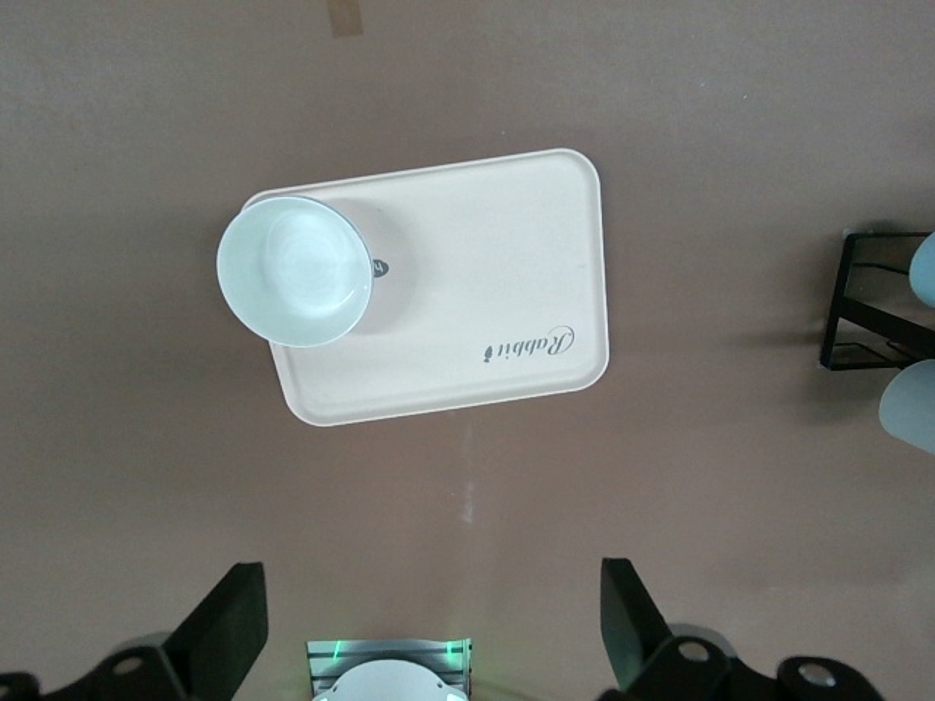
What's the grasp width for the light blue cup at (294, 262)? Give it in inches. 4.7 in
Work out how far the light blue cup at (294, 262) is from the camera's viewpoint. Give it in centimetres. 47.6 cm
